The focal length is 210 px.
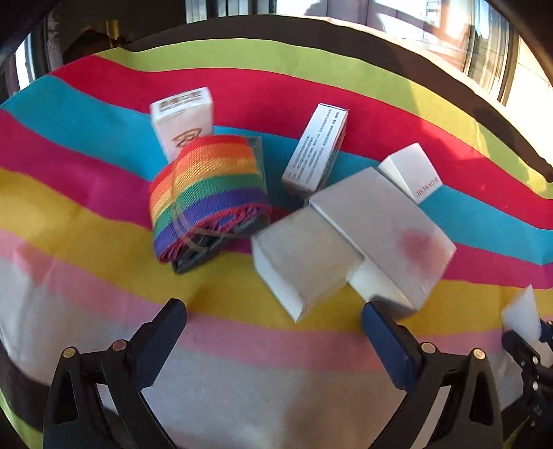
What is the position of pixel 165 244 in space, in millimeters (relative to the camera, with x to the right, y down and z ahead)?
(-54, 3, 97)

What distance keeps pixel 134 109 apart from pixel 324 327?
236mm

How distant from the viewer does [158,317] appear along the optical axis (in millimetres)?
83

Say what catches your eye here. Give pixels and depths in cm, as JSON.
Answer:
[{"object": "smaller silvery box", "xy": [301, 259], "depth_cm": 9.7}, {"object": "rainbow strap roll", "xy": [207, 193], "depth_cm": 8.8}]

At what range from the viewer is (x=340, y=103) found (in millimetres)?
164

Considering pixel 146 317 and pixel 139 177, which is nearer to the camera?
pixel 146 317

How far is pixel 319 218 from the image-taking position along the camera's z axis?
0.110 m

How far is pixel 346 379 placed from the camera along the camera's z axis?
89mm

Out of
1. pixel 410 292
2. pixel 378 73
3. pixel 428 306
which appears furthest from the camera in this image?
pixel 378 73

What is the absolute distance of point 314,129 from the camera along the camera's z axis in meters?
0.132

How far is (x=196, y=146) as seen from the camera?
9.7 cm

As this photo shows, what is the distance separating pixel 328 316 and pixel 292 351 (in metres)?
0.028

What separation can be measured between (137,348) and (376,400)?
11.9 cm

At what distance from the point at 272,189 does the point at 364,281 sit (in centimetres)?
8.6

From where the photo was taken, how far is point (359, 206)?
0.112m

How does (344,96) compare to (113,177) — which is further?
(344,96)

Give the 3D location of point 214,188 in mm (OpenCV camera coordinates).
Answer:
(-26, -21, 89)

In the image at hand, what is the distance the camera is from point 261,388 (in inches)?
3.47
